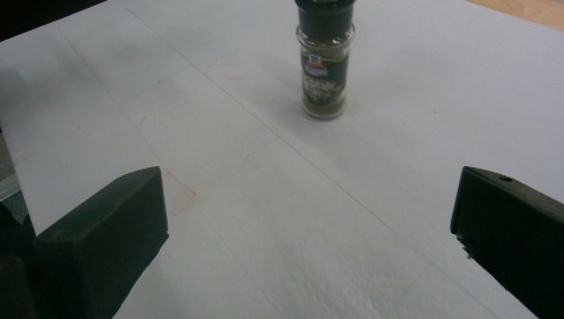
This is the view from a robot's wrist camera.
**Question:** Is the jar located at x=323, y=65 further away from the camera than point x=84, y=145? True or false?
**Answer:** false

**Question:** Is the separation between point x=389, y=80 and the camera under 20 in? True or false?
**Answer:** true

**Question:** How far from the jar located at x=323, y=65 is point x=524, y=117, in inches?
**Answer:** 7.1

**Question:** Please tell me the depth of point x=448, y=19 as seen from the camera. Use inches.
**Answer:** 13.1

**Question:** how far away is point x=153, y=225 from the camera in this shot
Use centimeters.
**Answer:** 7.7

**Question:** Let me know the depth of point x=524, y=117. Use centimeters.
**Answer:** 24.3

